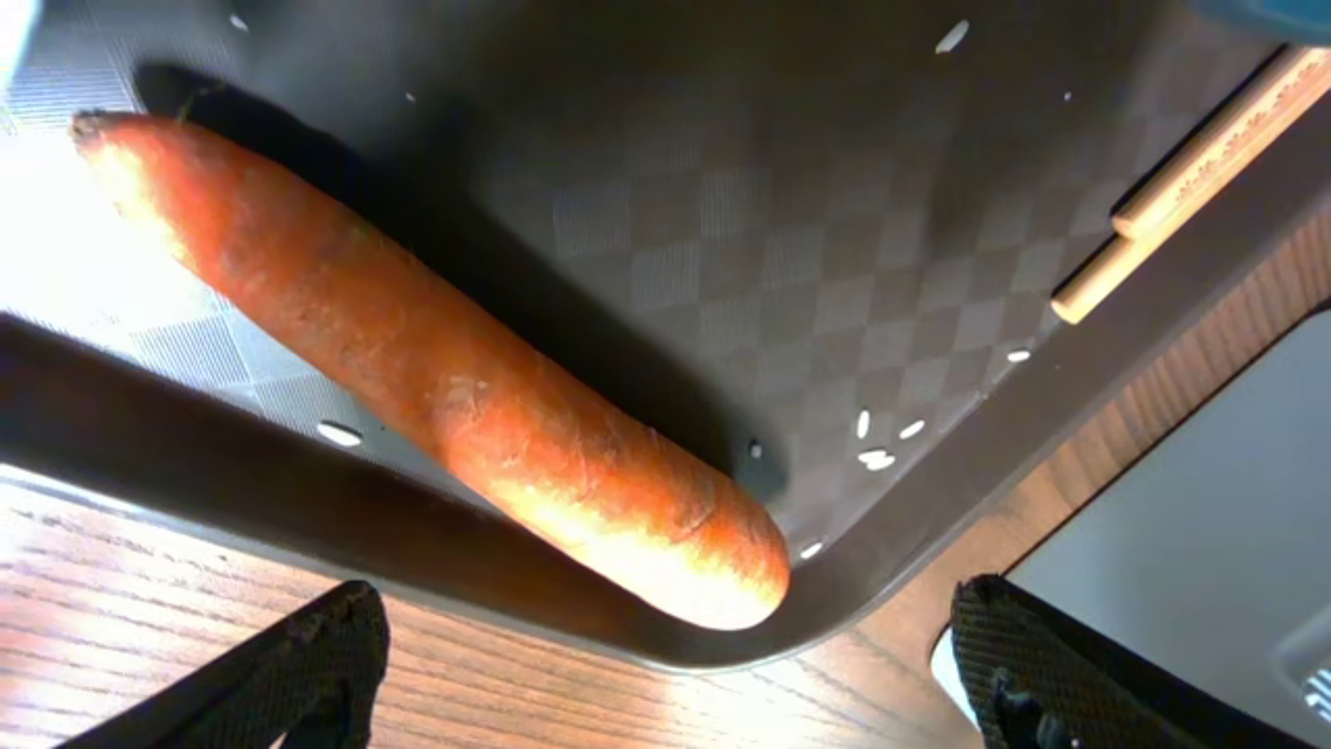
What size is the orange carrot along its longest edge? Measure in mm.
132
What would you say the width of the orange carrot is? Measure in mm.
21
